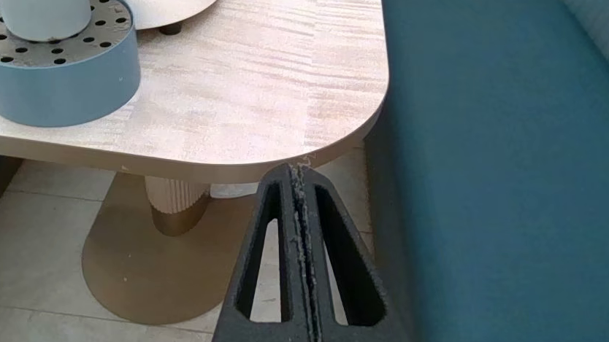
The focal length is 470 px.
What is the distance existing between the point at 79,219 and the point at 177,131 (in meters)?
0.950

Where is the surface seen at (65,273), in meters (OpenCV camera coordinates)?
(-0.559, 0.239, 1.022)

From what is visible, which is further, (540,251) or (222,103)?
(540,251)

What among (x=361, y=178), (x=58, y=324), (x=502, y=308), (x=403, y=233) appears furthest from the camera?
(x=361, y=178)

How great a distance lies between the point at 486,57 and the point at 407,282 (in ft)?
1.844

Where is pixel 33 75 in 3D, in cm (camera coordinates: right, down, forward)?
(-17.5, -6.2, 28.8)

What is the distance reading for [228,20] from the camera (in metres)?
0.447

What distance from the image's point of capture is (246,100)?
0.364 m

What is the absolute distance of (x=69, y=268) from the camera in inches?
40.68

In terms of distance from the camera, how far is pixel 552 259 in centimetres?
67.8

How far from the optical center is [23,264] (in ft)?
3.347

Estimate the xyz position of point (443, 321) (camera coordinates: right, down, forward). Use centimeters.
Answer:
(17.2, 19.1, 60.2)

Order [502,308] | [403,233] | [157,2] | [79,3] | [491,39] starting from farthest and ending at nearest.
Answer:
[491,39]
[403,233]
[502,308]
[157,2]
[79,3]

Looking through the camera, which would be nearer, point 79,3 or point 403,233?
point 79,3

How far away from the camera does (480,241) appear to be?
68.3 centimetres

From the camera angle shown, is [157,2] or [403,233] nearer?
[157,2]

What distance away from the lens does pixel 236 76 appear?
385mm

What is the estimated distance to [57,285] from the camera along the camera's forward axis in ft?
3.270

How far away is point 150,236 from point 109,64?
2.909ft

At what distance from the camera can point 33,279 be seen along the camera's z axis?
996mm

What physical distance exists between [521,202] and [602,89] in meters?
0.425

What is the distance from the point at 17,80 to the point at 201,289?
835 millimetres

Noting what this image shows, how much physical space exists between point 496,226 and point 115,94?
1.877ft
